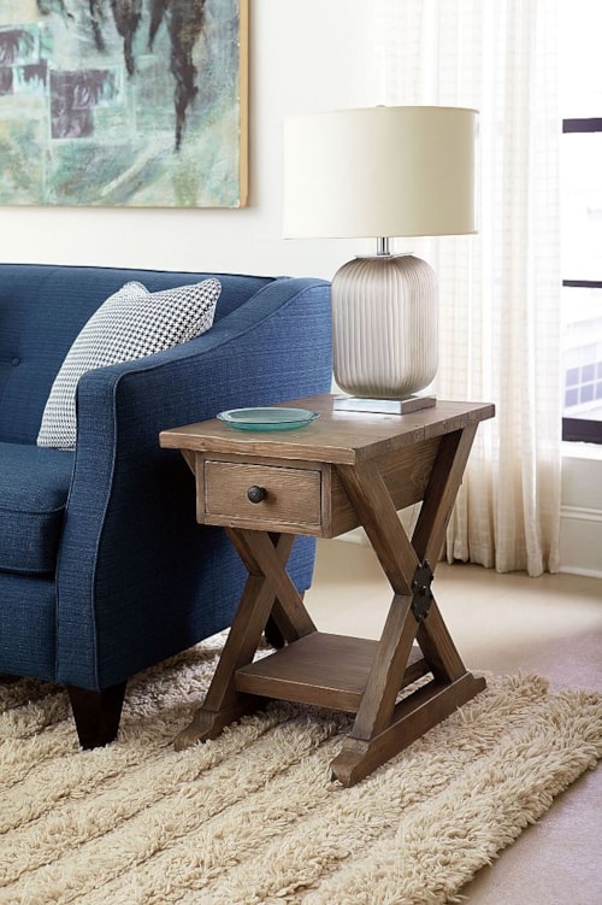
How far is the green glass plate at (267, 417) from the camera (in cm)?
236.1
